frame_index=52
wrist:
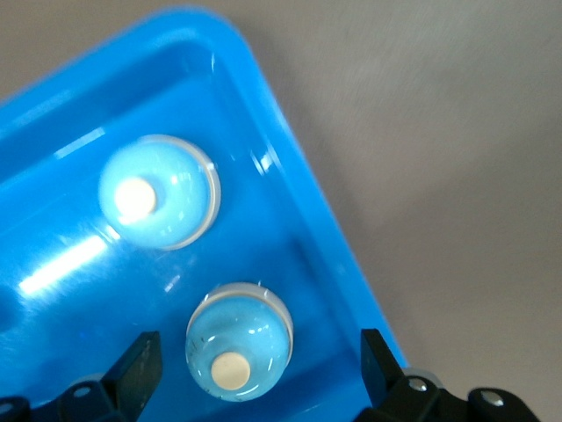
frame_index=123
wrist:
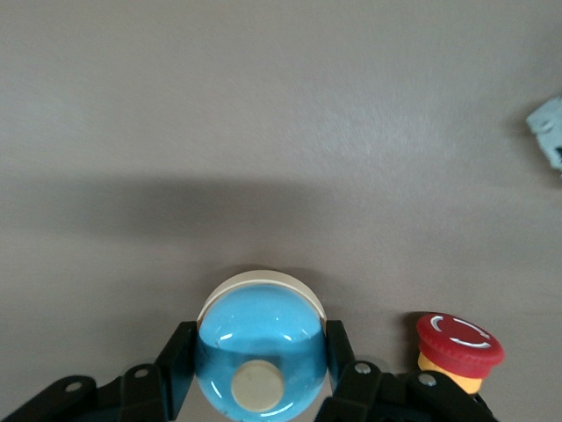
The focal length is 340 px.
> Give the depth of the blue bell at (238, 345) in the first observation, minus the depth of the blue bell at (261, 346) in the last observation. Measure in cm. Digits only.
4.9
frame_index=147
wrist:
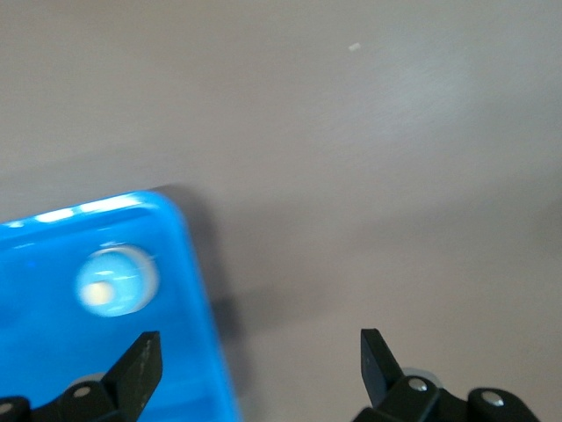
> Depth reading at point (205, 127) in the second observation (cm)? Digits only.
17.2
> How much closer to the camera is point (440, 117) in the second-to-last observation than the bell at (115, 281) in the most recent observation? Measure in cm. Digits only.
11.5
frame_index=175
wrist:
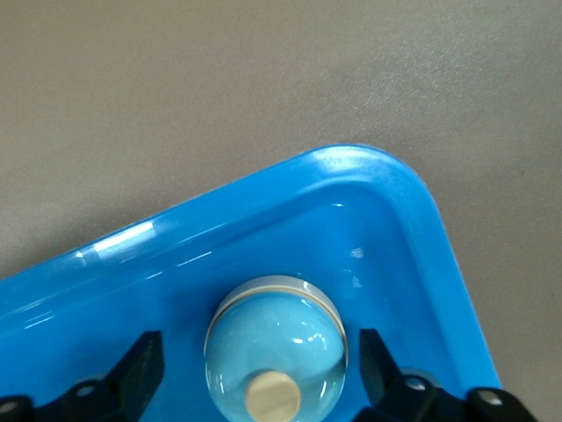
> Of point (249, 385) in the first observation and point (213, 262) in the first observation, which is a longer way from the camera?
point (213, 262) in the first observation
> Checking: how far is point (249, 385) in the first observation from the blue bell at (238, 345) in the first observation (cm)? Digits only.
2.3
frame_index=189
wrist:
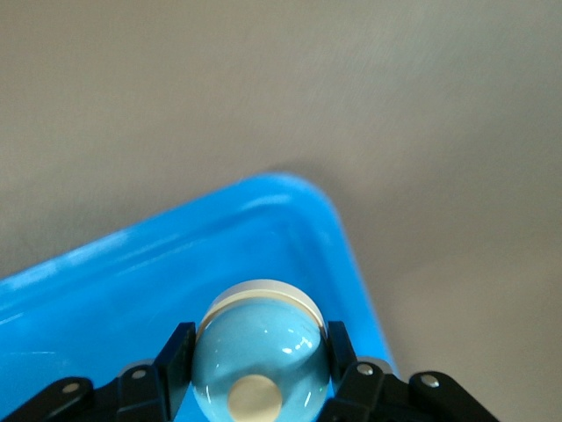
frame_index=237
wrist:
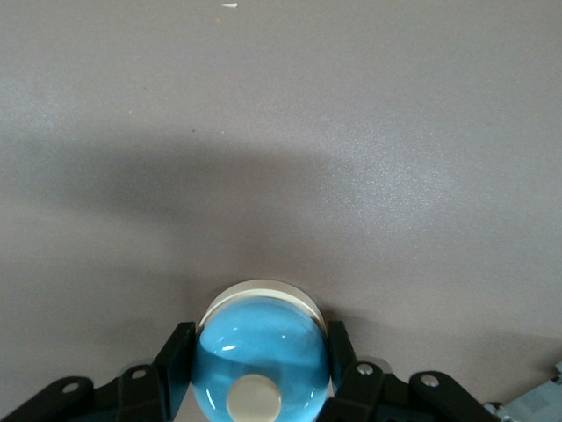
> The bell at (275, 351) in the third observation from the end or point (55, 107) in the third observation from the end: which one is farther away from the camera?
point (55, 107) in the third observation from the end
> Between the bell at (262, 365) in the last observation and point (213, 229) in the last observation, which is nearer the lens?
bell at (262, 365) in the last observation
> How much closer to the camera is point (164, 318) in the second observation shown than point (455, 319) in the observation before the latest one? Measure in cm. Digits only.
4.0
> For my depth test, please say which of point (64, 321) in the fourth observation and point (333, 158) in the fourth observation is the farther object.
point (64, 321) in the fourth observation
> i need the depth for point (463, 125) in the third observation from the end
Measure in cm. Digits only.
15.2
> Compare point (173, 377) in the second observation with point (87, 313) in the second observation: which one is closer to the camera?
point (173, 377) in the second observation
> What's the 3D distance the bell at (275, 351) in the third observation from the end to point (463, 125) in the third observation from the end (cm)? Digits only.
12.6
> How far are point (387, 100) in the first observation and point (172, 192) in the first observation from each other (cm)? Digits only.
13.1
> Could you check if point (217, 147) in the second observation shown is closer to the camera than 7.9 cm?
No
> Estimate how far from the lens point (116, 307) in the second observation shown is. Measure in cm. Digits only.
18.3
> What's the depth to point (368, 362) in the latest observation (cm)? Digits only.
11.4
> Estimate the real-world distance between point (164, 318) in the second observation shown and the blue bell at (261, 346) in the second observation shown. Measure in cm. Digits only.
8.1
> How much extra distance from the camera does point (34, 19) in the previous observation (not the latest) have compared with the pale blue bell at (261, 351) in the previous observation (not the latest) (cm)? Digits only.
4.9
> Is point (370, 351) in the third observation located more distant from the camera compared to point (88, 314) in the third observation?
No
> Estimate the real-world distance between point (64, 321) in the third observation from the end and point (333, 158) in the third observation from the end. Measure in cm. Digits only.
14.6
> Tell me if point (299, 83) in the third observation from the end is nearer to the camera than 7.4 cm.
No
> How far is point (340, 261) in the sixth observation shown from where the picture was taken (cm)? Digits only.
15.6
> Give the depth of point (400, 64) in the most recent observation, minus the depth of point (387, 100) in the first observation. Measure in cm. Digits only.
-5.0
